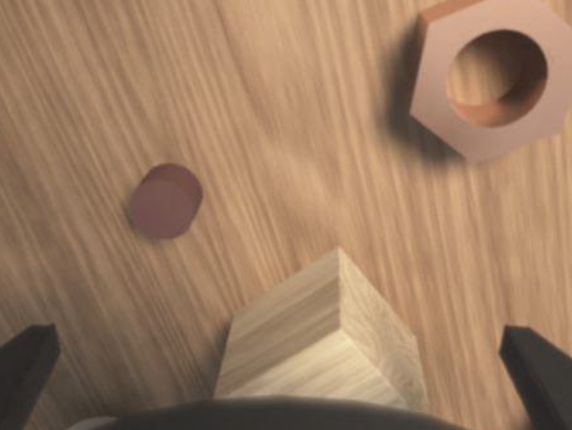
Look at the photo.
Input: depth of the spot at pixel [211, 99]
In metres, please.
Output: roughly 0.176 m
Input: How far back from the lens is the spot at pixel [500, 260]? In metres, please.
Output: roughly 0.193 m
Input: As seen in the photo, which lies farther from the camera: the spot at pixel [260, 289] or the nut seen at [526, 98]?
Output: the spot at pixel [260, 289]
